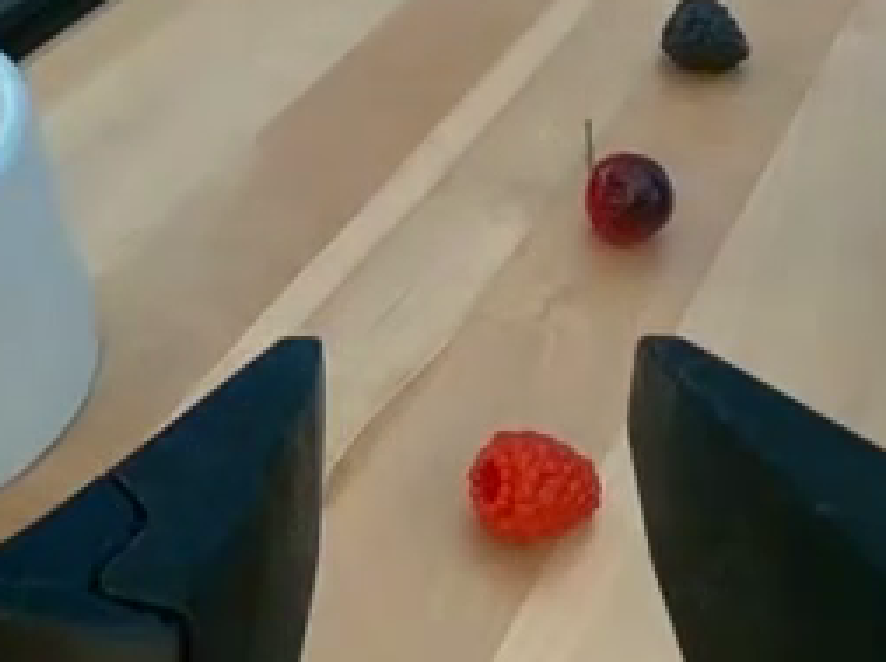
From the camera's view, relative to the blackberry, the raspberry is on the left.
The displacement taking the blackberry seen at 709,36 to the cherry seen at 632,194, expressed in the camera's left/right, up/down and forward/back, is 4 cm to the left, 5 cm down and 6 cm back.
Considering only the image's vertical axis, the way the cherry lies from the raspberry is up.
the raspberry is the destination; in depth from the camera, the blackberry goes closer
